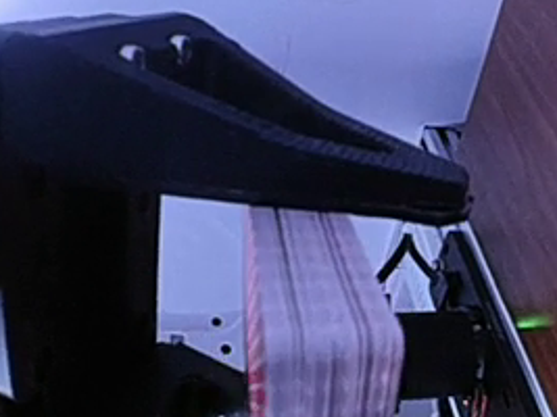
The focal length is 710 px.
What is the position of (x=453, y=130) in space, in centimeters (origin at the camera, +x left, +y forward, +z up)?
(-15.7, 62.0, 6.9)

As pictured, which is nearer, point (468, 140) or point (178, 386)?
point (178, 386)

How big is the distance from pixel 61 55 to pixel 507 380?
0.399 metres

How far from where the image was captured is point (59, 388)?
0.150 metres

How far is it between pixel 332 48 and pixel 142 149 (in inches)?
18.51

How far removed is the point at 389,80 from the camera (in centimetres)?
58.5

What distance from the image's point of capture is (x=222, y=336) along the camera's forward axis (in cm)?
42.9

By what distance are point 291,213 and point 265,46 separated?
0.464 meters

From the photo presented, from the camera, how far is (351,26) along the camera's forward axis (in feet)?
1.794

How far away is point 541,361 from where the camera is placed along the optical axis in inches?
16.21

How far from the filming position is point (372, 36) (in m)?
0.553

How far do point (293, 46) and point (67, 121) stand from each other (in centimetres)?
46.6

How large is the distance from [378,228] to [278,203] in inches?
22.36

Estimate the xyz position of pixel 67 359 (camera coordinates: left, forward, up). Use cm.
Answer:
(4.6, 15.0, -3.4)

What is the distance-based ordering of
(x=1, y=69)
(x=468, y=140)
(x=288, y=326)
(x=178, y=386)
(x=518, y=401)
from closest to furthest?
(x=288, y=326) < (x=1, y=69) < (x=178, y=386) < (x=518, y=401) < (x=468, y=140)

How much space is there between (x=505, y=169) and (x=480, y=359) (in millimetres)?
133

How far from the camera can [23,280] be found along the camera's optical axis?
4.95 inches

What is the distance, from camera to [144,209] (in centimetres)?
17.2

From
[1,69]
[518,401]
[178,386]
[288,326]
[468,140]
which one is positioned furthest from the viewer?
[468,140]

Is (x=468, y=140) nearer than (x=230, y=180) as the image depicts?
No

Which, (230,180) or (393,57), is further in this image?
(393,57)

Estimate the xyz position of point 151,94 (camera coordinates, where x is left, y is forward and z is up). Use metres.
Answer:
(0.020, 0.110, 0.018)

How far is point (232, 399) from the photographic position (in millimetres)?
176
